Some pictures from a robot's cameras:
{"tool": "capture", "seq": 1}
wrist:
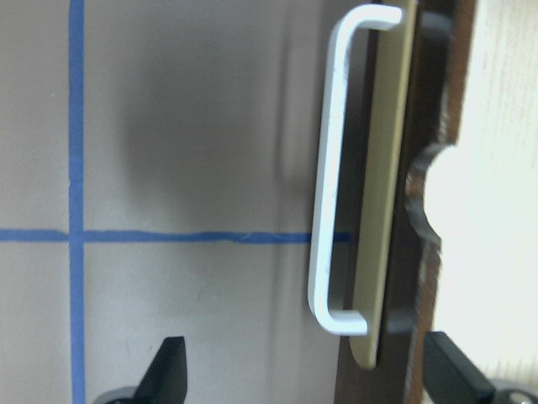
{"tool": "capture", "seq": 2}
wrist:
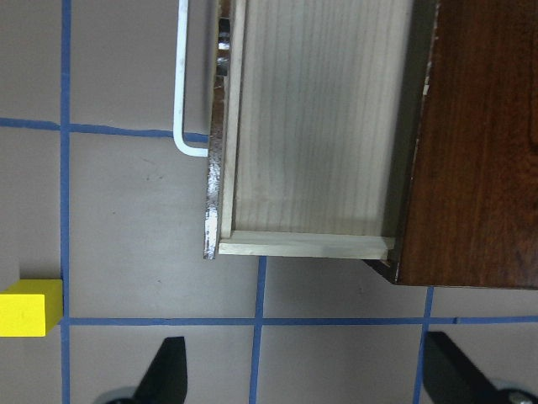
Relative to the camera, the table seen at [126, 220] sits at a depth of 48.0 centimeters.
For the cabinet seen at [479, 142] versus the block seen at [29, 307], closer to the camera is the cabinet.
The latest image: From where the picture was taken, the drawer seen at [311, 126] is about 37.0 centimeters away.
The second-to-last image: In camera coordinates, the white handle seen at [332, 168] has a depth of 19.4 centimeters.
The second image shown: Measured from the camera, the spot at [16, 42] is 43.5 centimeters away.
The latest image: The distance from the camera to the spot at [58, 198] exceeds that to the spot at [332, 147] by 9.1 centimeters.
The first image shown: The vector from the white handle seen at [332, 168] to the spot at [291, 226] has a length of 16.4 centimeters.
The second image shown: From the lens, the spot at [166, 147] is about 47.5 centimeters away.
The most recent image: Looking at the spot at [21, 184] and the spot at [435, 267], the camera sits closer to the spot at [435, 267].
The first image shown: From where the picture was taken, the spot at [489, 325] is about 27.0 centimeters away.
